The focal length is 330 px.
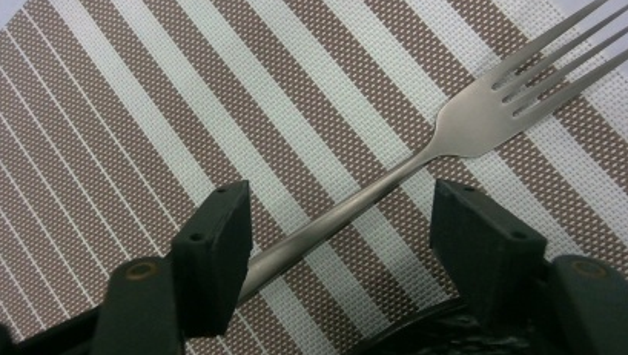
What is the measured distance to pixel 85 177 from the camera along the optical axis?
0.480ft

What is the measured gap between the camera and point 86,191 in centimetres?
14.6

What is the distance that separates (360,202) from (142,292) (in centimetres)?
8.1

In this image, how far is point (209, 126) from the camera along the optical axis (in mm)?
138

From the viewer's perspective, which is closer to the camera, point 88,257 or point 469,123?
point 469,123

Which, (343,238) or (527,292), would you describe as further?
(343,238)

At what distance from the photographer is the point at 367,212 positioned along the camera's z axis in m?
0.13

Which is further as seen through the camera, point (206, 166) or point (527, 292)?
point (206, 166)

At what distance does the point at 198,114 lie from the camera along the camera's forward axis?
13.9cm

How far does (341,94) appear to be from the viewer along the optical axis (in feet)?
0.43

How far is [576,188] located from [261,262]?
0.385ft

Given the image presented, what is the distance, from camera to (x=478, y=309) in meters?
0.07

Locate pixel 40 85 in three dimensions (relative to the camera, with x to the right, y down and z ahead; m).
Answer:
(-0.125, -0.042, 0.153)

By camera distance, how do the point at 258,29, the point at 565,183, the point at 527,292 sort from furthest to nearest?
the point at 258,29
the point at 565,183
the point at 527,292

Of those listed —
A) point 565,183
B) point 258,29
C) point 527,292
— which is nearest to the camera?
point 527,292

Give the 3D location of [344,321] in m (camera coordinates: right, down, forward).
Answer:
(0.012, 0.054, 0.124)

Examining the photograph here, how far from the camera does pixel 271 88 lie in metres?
0.14

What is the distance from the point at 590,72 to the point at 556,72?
11 millimetres

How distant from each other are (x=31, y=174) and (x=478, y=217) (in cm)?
18.2

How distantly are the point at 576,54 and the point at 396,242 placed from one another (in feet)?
0.30

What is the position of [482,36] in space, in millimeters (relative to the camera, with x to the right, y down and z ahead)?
(63, -53, 123)

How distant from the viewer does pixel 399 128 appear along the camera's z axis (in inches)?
4.97

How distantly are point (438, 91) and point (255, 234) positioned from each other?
8.9 cm
